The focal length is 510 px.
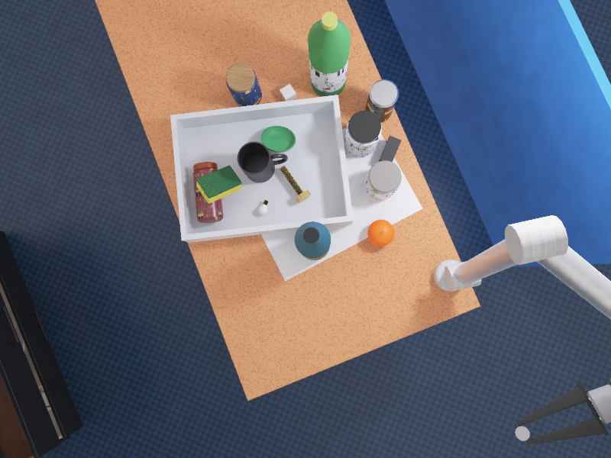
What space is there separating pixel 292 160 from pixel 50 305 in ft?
3.954

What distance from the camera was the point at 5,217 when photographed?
6.324 feet

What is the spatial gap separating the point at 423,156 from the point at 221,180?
0.959 m

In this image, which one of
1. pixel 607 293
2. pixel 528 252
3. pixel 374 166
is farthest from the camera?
pixel 374 166

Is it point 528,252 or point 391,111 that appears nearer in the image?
point 528,252

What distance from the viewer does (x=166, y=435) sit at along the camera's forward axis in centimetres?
183.3

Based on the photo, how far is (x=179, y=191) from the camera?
118.8cm

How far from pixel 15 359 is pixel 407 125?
1525mm

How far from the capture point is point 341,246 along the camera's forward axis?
1238 mm

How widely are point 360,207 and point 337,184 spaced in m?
0.080

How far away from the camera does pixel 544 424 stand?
178.8 centimetres

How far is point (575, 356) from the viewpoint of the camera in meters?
1.805

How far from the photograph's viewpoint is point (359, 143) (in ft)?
3.728

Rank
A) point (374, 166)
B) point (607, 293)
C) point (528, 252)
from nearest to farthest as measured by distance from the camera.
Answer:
point (528, 252) → point (607, 293) → point (374, 166)

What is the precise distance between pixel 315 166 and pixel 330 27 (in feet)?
1.207

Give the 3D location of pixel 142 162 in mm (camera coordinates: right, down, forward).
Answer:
(-618, -253, 1927)

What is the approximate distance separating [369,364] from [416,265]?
723 millimetres

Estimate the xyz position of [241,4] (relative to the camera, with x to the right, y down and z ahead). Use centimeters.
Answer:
(-16.4, -57.5, 130.4)

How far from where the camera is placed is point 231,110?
120.1cm

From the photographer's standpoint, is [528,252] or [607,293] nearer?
[528,252]

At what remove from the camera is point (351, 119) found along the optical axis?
3.691ft

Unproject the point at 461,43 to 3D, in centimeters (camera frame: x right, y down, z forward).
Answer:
(44.5, -52.7, 144.7)
